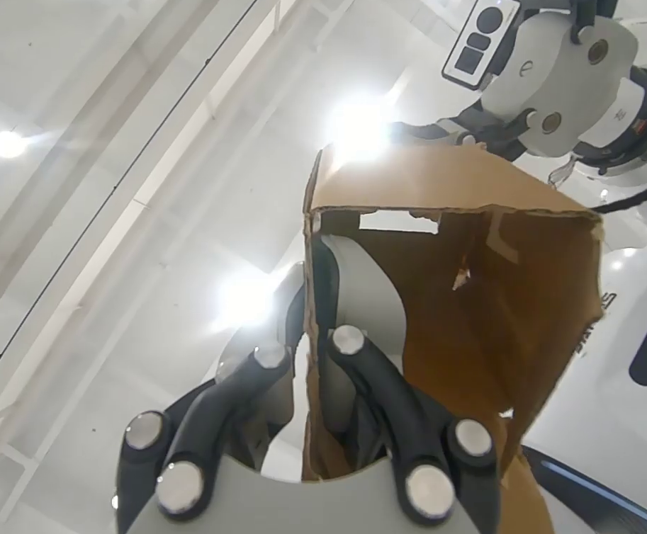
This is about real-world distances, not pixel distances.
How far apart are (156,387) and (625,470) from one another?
4967mm

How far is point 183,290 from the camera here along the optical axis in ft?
14.005

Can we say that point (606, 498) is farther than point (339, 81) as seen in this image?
No

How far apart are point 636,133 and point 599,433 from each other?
25.8cm

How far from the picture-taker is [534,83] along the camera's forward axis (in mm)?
178

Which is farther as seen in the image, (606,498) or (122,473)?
(606,498)

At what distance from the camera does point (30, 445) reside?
14.160 ft

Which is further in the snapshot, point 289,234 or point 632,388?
point 289,234

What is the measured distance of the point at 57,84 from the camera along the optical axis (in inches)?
128.00

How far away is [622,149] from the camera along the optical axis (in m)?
0.197

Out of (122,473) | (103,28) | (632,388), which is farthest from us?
(103,28)

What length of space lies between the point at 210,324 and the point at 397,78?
369.5 cm

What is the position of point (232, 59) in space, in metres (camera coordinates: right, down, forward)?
(-0.943, -2.261, 3.513)

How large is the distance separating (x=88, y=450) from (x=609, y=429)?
5.880 metres

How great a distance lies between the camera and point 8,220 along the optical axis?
344.1 centimetres

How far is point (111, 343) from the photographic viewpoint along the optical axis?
13.981ft

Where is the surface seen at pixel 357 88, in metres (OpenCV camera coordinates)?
(0.444, -2.055, 3.840)

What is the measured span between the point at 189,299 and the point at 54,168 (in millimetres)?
2166

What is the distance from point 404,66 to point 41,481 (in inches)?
287.82

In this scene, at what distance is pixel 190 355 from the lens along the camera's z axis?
4.352 metres

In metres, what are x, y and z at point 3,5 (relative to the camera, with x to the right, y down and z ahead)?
(-3.374, -2.767, 2.987)

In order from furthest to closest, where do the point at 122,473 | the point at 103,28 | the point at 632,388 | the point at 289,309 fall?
the point at 103,28, the point at 632,388, the point at 289,309, the point at 122,473

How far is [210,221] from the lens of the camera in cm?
415.0
